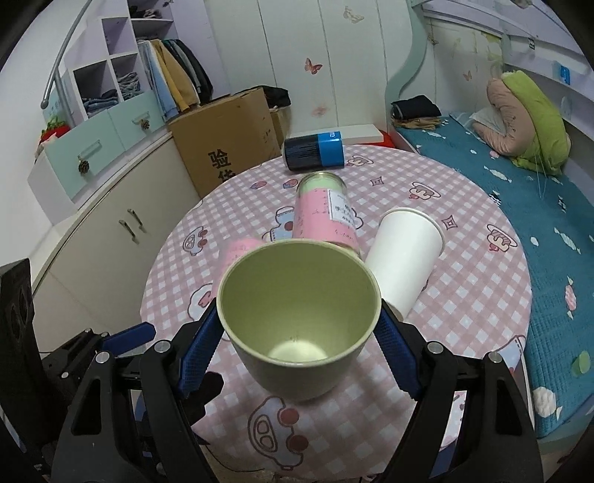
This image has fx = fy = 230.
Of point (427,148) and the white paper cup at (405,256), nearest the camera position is the white paper cup at (405,256).
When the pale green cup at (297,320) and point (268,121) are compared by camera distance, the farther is point (268,121).
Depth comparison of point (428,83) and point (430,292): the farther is point (428,83).
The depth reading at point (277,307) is 14.9 cm.
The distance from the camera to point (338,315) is 13.9 cm.
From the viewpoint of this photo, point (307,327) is 15.1 cm away.
